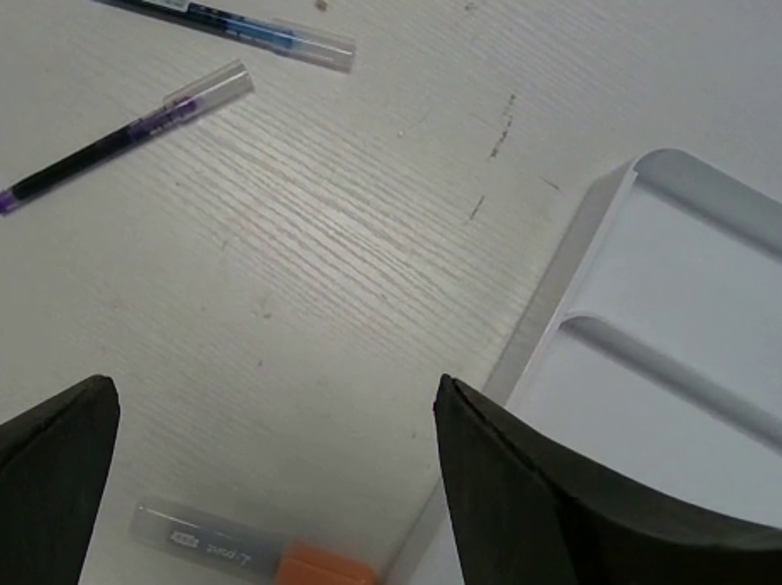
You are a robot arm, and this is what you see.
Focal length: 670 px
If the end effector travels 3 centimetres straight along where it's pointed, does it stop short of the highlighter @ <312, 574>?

no

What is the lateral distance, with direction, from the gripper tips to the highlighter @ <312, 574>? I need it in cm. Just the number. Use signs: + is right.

1.0

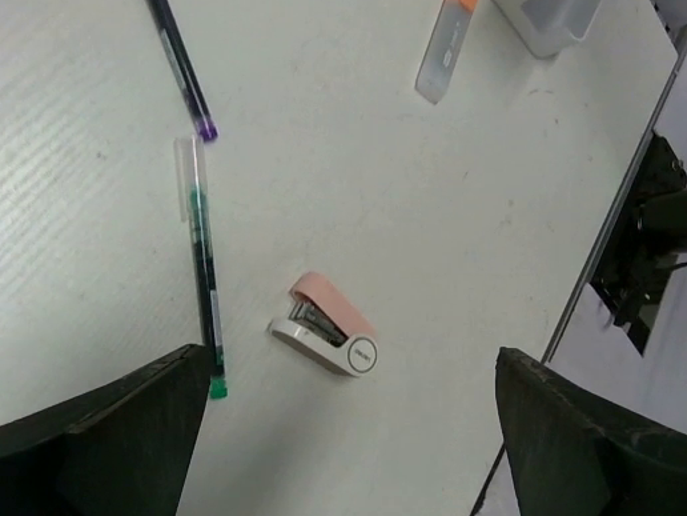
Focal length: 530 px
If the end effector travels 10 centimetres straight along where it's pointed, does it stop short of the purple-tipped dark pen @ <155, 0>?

yes

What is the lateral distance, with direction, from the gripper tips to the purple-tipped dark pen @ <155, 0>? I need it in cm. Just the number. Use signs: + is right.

-10.7

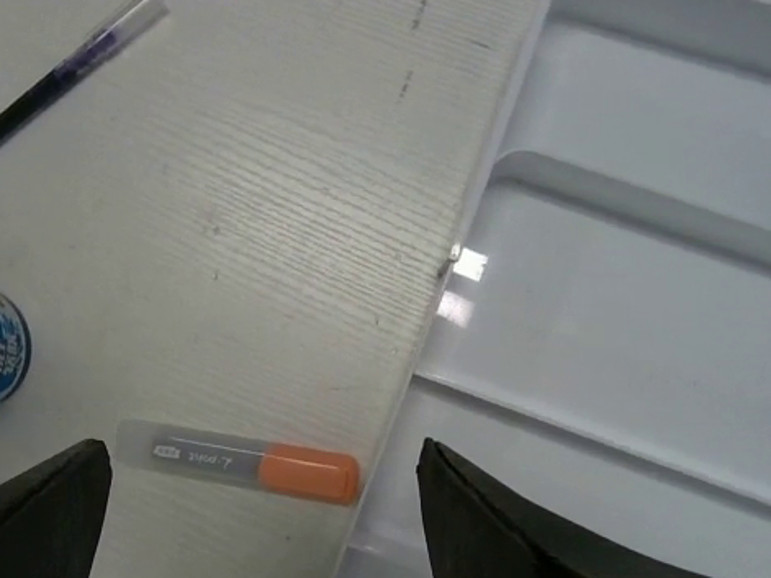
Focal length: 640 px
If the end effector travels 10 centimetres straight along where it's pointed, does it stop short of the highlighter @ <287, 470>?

no

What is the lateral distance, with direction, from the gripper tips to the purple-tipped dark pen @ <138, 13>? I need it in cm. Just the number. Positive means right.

-7.2

